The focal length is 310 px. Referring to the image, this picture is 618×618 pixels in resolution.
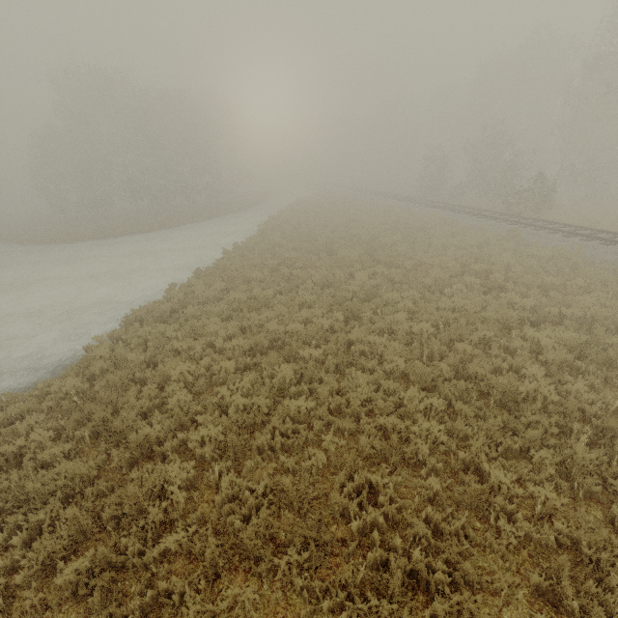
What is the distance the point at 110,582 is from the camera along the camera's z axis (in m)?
3.95

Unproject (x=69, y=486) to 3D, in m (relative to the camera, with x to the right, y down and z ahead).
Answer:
(-4.18, 3.09, 5.38)

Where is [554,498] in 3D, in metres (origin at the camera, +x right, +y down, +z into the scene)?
(3.60, 2.78, 4.53)

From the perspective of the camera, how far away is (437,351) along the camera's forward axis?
788 cm

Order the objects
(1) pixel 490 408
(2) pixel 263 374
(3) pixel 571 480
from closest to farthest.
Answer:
(3) pixel 571 480, (1) pixel 490 408, (2) pixel 263 374

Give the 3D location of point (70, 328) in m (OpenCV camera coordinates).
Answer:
(-9.54, 0.79, 12.33)

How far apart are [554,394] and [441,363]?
2223 mm

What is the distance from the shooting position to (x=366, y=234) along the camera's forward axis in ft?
67.5

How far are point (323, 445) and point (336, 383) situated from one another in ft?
6.17

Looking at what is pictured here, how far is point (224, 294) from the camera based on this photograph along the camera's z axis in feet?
42.0

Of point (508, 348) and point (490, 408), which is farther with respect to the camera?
point (508, 348)

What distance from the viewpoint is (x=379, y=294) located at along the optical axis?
39.8ft

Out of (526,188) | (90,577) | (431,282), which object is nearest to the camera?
(90,577)

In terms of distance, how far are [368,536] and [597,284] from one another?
12451mm

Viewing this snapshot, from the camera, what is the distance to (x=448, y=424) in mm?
6137

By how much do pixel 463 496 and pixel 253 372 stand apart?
5.11m

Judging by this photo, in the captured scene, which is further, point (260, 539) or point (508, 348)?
point (508, 348)

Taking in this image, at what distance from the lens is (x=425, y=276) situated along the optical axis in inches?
517

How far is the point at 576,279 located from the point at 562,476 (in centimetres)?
955

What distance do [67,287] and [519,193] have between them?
31.6 meters

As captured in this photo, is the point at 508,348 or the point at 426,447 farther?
the point at 508,348

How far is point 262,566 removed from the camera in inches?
164
